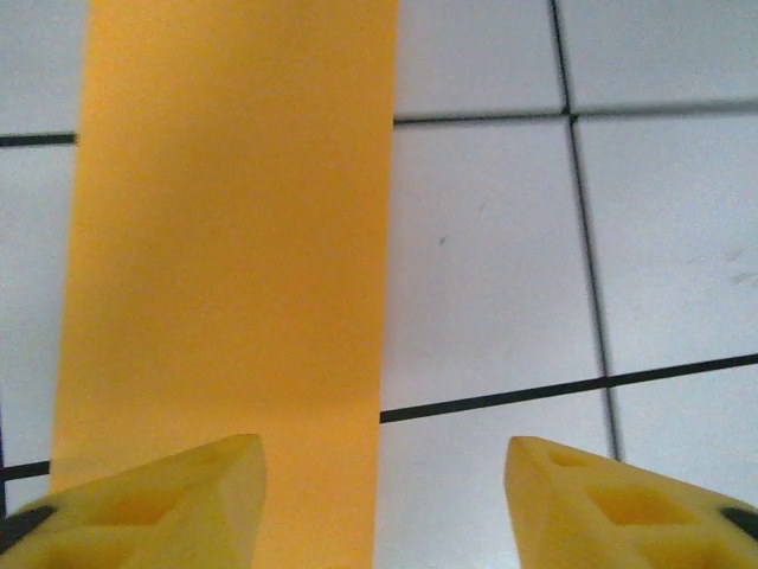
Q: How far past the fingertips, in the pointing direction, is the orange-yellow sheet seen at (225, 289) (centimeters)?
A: 6.5
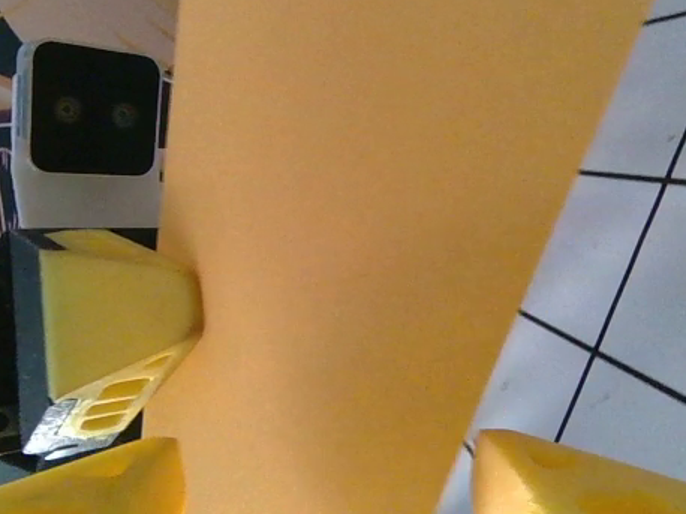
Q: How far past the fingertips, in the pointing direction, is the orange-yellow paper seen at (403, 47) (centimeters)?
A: 1.8
